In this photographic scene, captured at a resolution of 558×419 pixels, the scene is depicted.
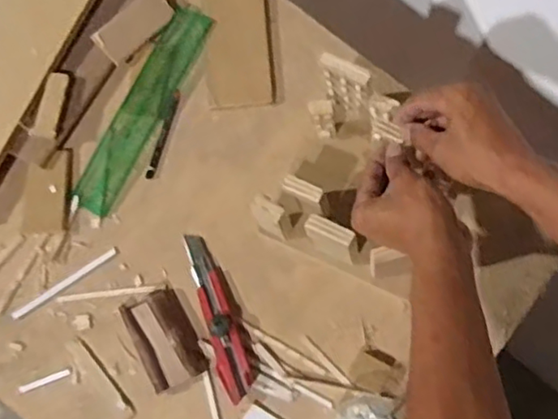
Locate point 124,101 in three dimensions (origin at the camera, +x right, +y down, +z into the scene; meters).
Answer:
(-0.171, -0.123, 0.738)

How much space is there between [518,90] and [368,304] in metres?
0.573

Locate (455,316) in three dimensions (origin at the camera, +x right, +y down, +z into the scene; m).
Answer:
(0.129, 0.077, 0.427)

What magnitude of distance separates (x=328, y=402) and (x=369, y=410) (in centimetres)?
4.4

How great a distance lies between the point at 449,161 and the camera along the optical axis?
1.637 feet

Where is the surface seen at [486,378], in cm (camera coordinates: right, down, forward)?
(14.6, 11.8, 40.9)

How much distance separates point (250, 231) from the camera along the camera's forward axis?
2.272ft

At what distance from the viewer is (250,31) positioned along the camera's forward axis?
0.733 m

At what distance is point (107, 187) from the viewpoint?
28.29 inches

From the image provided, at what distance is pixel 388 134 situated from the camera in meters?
0.578

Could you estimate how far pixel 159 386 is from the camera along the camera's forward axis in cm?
65.4

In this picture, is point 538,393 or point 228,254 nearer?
point 228,254

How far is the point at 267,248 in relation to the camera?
0.684 meters

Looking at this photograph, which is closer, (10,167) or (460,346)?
(460,346)

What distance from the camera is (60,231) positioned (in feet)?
2.349

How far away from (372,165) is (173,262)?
0.256 m

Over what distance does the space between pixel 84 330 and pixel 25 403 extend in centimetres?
8.9

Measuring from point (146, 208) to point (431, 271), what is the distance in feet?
1.205

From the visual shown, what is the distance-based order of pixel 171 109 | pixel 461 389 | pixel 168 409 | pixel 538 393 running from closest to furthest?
1. pixel 461 389
2. pixel 168 409
3. pixel 171 109
4. pixel 538 393

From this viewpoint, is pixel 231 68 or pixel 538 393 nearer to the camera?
pixel 231 68

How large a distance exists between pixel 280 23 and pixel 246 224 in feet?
0.810

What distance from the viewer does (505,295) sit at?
0.638 m

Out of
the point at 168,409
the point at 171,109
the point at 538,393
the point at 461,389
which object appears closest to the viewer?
the point at 461,389
